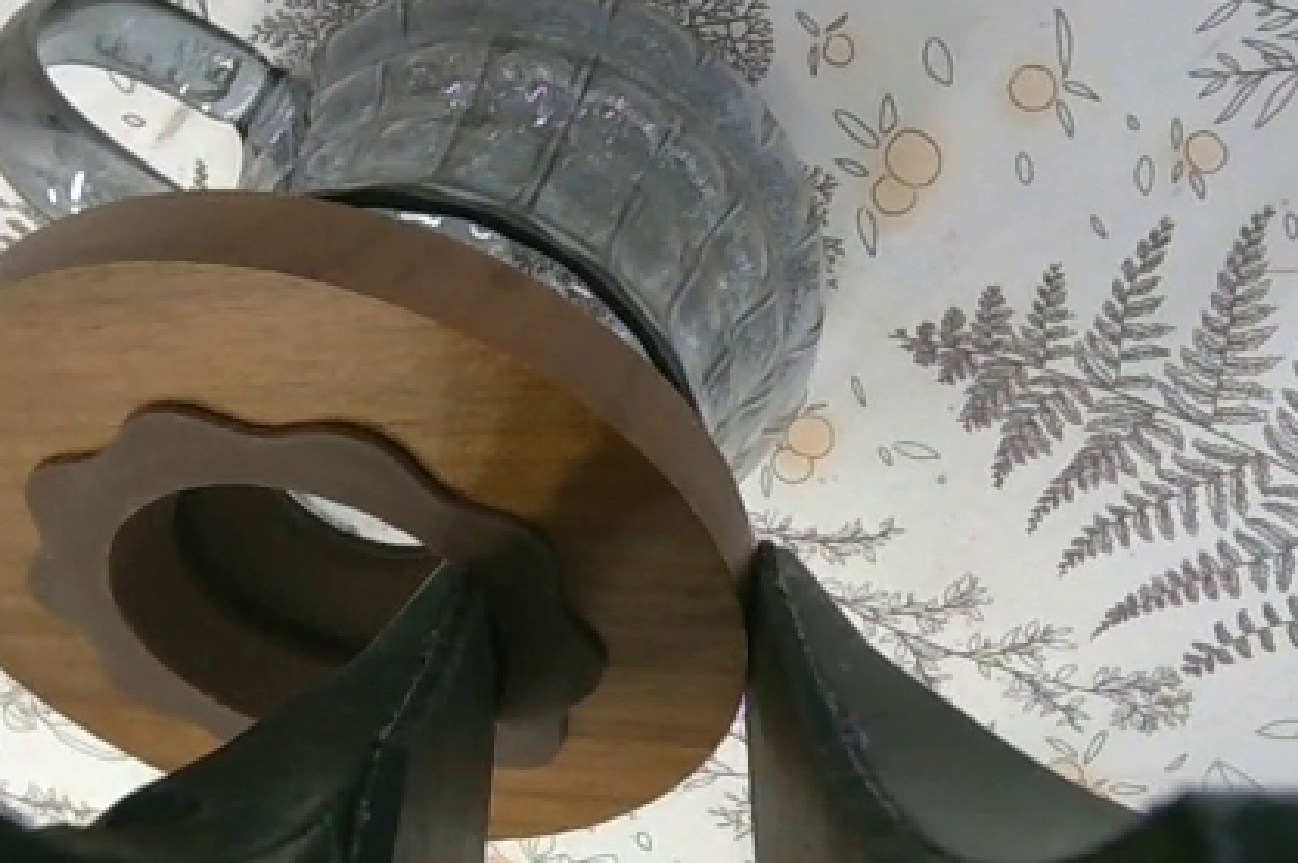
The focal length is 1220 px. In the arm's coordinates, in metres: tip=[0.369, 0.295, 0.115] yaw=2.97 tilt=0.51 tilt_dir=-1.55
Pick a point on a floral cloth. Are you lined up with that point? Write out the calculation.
Floral cloth: at (1166, 1)
Going straight down, the gripper lands at: (615, 578)
Error right in the image ≈ 0.085 m
Error up in the image ≈ 0.061 m
Image right, in the arm's axes = (cos(yaw), sin(yaw)) = (cos(2.97), sin(2.97)) = (-0.985, 0.171)
Image up, in the arm's axes = (-sin(yaw), cos(yaw)) = (-0.171, -0.985)
Move = error right * image right + error up * image up = 0.085 * (-0.985, 0.171) + 0.061 * (-0.171, -0.985) = (-0.094, -0.046) m
Target = tip + move = (0.369, 0.295) + (-0.094, -0.046) = (0.275, 0.249) m
Distance to move = sqrt((-0.094)^2 + (-0.046)^2) = 0.105 m
Lined up (within 0.02 m)? 0.105 >= 0.02, so no
